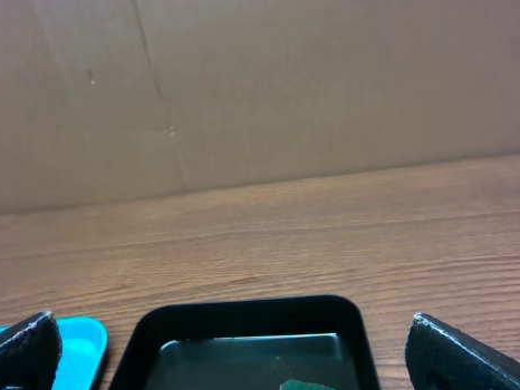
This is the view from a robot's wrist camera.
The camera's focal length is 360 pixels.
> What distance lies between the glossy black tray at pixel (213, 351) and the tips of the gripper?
~251 mm.
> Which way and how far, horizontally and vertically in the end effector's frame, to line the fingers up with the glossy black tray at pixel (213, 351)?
17 mm left and 187 mm down.
